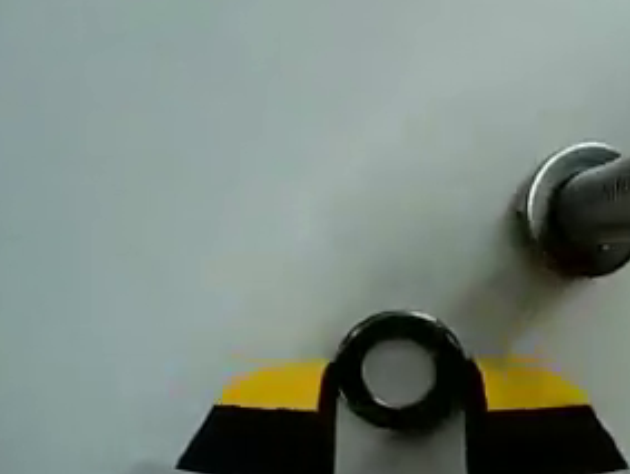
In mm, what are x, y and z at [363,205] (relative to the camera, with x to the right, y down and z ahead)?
(14, -9, 138)

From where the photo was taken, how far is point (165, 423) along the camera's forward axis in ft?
0.50

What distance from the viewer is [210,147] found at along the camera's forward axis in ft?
0.48

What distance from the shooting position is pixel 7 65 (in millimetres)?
168

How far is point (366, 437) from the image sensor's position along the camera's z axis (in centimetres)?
14.0

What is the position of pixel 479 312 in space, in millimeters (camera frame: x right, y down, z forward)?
(48, 24, 132)

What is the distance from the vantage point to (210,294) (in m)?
0.15

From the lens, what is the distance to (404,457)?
0.452 ft

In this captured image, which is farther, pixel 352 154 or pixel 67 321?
pixel 67 321

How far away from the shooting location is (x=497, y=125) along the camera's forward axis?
5.14 inches

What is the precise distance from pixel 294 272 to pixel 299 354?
26mm

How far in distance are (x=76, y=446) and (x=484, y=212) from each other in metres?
0.18

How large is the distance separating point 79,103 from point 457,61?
0.454 ft

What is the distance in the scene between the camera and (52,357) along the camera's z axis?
0.16 meters

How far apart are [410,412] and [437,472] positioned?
0.03 m

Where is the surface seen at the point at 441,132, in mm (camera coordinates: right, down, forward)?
(38, -31, 134)

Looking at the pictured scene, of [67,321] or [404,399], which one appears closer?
[404,399]

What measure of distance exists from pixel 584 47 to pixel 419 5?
0.186 feet

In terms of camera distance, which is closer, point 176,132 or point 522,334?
point 522,334

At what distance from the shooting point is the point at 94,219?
157 mm

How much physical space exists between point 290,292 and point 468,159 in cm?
6.7
